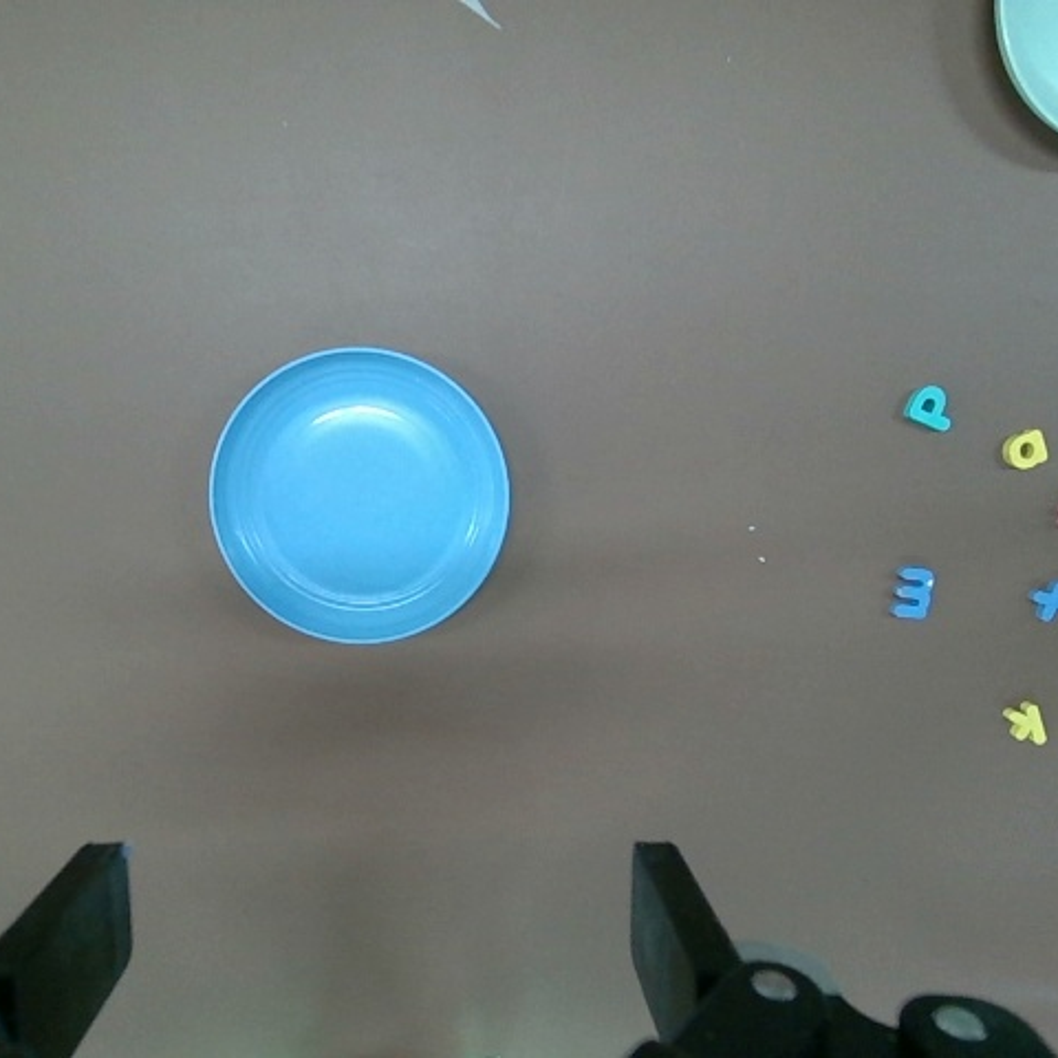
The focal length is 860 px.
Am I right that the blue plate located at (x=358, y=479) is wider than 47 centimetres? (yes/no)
no
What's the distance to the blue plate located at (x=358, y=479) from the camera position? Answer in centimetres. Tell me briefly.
The blue plate located at (x=358, y=479) has a depth from the camera of 58.0 centimetres.
